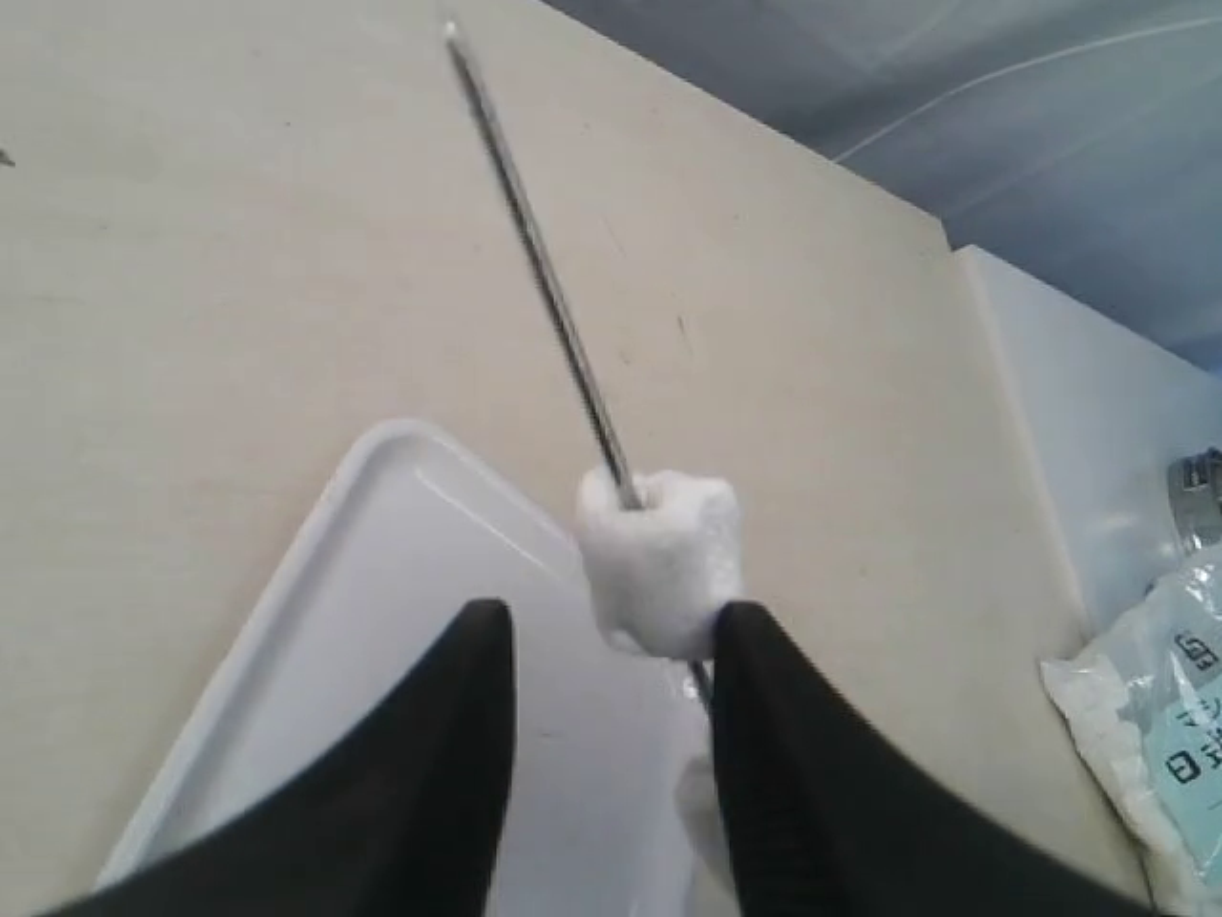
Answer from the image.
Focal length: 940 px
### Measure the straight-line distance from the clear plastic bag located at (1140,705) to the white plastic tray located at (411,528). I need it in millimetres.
592

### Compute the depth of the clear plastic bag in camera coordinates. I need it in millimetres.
677

